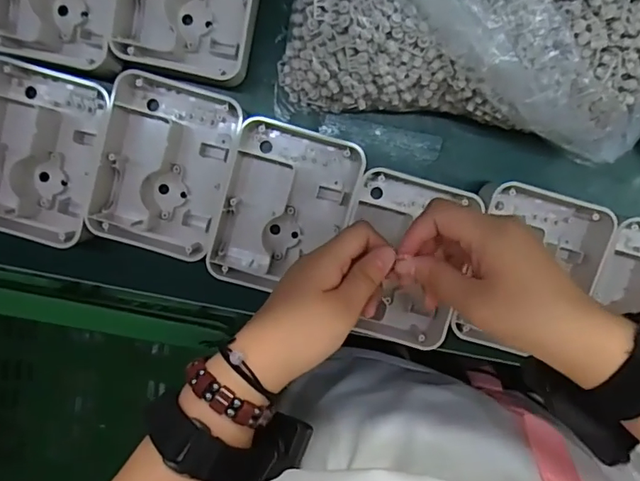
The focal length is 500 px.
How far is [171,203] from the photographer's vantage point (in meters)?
0.42

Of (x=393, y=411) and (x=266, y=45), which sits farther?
(x=266, y=45)

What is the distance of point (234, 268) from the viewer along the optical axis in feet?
1.31

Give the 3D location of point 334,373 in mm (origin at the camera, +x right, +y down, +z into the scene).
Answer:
(13, 116, 441)

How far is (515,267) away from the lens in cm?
26.3

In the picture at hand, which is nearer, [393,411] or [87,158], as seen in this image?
[393,411]

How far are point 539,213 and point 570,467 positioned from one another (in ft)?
0.63

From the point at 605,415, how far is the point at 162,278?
571 millimetres

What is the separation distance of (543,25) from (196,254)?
0.29 meters

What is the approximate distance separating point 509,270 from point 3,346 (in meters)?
0.78

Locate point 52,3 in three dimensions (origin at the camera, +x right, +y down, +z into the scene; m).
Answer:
(-0.209, -0.184, 0.384)

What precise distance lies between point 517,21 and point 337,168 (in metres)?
0.17

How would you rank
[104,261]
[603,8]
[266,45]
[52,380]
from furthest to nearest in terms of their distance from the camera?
1. [52,380]
2. [104,261]
3. [266,45]
4. [603,8]

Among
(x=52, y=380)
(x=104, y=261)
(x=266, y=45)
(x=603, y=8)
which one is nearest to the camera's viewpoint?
(x=603, y=8)

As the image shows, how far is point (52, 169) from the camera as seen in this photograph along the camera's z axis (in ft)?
1.36

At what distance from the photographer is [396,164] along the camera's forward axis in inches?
16.91

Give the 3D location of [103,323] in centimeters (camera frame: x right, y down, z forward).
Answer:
(-15.7, 6.0, 35.9)

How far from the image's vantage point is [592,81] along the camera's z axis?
34.5 cm

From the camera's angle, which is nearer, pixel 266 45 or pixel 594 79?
pixel 594 79

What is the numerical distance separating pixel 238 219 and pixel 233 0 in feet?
0.57

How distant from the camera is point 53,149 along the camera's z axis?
400mm

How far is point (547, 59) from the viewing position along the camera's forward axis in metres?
0.34

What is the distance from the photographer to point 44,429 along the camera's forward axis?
79.7 cm
